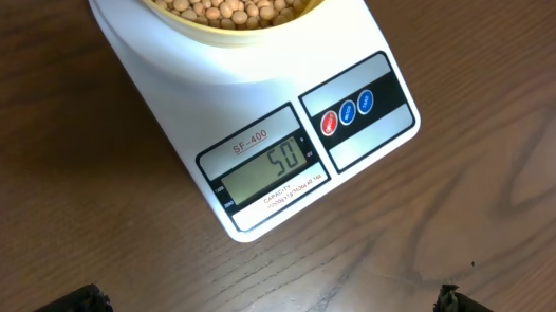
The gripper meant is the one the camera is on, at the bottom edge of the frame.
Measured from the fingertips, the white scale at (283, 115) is 13.8 cm away.
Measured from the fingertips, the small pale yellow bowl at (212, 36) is 12.6 cm away.
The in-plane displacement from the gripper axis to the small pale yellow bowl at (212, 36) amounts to 2.8 cm left and 6.6 cm up.
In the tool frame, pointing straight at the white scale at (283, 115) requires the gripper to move up.
